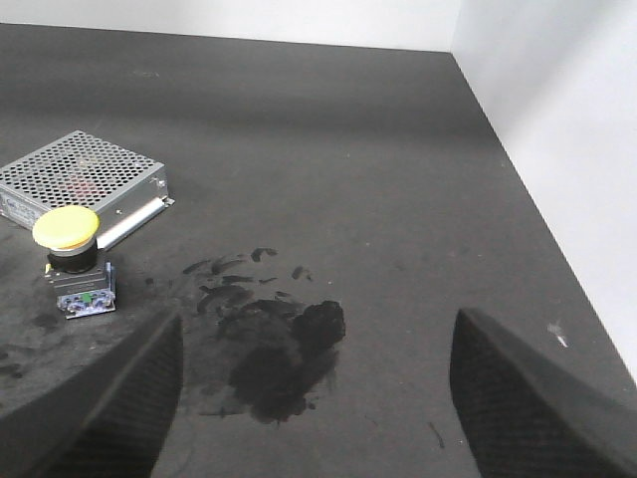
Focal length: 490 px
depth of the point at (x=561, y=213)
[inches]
17.7 inches
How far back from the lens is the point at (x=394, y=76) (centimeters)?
73.4 centimeters
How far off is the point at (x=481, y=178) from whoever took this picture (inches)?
20.9 inches
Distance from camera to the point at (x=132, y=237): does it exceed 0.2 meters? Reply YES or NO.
YES
